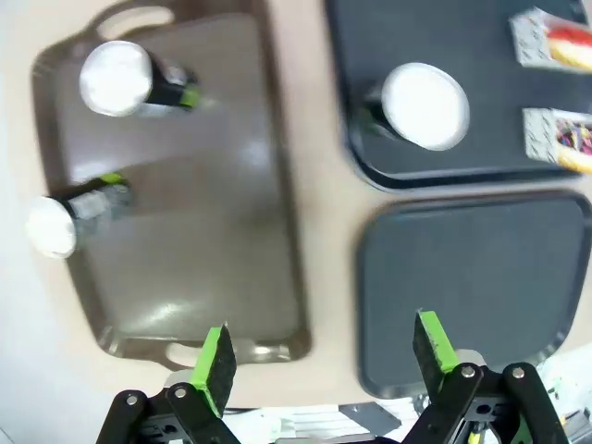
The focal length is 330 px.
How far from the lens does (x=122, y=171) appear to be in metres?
0.316

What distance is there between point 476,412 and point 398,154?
10.69 inches

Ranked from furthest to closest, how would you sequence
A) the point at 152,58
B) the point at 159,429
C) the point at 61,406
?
the point at 61,406 → the point at 152,58 → the point at 159,429

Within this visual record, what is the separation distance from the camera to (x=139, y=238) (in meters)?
0.343

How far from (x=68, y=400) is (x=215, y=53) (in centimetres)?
61.7

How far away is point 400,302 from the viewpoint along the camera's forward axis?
372 mm

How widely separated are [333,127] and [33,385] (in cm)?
69.8

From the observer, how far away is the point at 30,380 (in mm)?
452

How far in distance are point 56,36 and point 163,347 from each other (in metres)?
0.410

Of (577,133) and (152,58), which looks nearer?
(152,58)

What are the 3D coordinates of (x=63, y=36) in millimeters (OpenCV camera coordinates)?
(-275, -233, 261)

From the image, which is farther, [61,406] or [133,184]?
[61,406]

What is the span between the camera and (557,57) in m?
0.223

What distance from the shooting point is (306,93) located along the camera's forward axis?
29.7 centimetres

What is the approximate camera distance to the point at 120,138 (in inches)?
11.96

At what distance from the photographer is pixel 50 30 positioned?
25.5cm

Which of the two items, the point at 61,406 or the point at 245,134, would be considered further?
the point at 61,406

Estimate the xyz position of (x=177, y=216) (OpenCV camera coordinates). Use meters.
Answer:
(-0.132, -0.023, 0.334)

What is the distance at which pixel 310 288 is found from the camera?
36.7 centimetres

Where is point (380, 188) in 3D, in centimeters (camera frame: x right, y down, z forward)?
(7.8, -5.1, 32.5)

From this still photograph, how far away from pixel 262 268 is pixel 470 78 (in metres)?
0.299

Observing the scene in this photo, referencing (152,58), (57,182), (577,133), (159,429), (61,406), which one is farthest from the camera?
(61,406)

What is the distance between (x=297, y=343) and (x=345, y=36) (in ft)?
1.096
